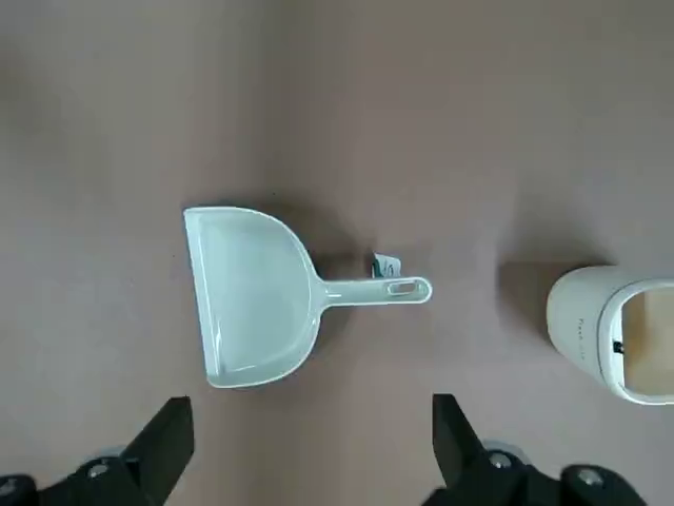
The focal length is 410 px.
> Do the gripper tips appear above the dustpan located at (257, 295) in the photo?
No
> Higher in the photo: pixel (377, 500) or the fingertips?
The fingertips
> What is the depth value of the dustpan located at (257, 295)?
0.534 meters
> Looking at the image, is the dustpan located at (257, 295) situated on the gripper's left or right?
Left
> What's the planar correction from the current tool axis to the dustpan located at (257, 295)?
0.099 meters to the left, then 0.043 meters down
